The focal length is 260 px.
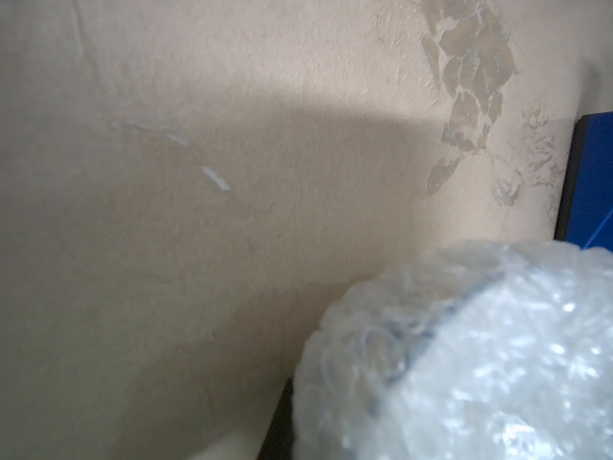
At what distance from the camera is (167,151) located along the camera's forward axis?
7.1 centimetres

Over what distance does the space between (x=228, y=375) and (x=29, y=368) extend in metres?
0.05

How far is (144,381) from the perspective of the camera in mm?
78

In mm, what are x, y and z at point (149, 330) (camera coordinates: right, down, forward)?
(-44, 27, 76)

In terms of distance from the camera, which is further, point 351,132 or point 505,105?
point 505,105

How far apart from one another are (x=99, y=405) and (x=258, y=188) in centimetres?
7.1

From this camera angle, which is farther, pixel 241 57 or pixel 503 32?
pixel 503 32

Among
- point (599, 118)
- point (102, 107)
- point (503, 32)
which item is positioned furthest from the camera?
point (599, 118)

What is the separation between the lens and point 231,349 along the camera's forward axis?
3.51 inches

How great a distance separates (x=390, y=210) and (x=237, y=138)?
2.85 inches

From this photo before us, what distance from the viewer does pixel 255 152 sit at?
3.22 inches

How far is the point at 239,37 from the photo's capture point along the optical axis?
7.4 centimetres

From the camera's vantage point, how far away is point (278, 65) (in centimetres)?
8.1

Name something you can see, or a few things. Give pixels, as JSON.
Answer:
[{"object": "bowl", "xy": [434, 318]}]

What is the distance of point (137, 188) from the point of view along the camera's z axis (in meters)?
0.07

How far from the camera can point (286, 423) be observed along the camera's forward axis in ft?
0.23

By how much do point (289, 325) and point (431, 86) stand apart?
0.12m

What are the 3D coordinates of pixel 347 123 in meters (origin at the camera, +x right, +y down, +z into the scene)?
(0.016, -0.038, 0.097)
